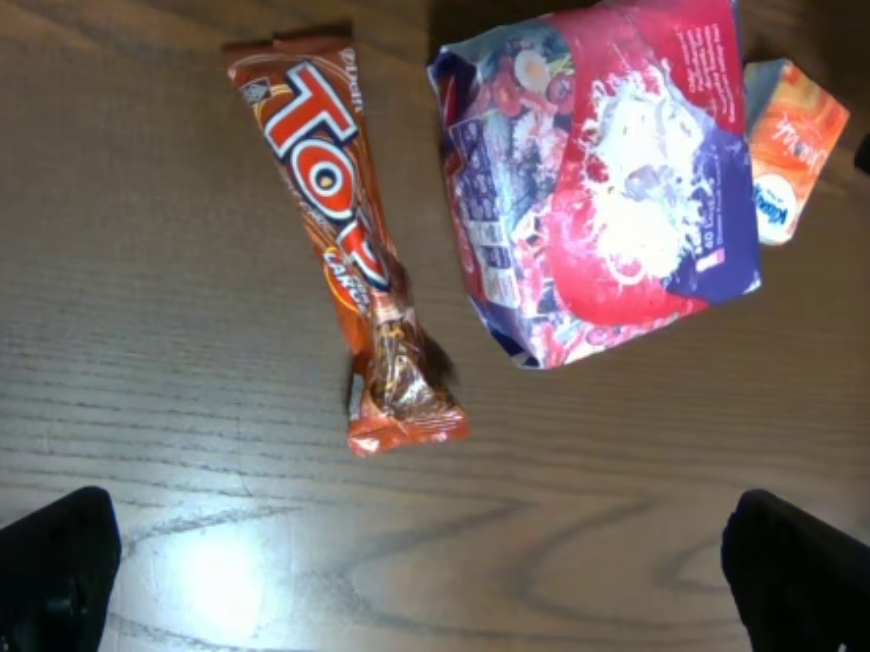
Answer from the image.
Seen from my wrist camera, is the orange packet seen at (293, 75) above or below my line, and how far? Answer: Up: 43mm.
Would the gripper have to move left or right to meet the orange packet seen at (293, 75)? Answer: Left.
find the forward offset of the orange packet seen at (293, 75) from the fingertips along the gripper's axis Answer: 176mm.
